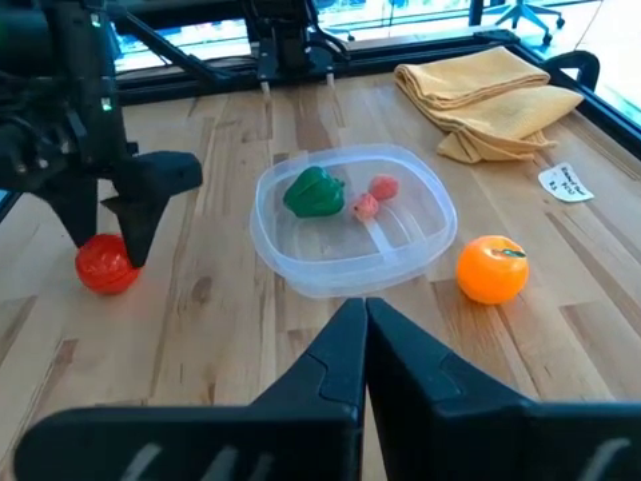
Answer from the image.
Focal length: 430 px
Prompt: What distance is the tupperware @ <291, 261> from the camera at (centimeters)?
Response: Close to 36.5 cm.

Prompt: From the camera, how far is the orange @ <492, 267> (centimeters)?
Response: The camera is 32.0 cm from the orange @ <492, 267>.

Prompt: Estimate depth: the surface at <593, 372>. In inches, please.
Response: It's 11.5 in away.

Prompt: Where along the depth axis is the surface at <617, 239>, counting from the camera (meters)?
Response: The camera is 0.386 m from the surface at <617, 239>.

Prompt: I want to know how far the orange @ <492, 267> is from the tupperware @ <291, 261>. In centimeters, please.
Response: Roughly 15.9 cm.

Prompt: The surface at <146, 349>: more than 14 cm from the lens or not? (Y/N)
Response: Y

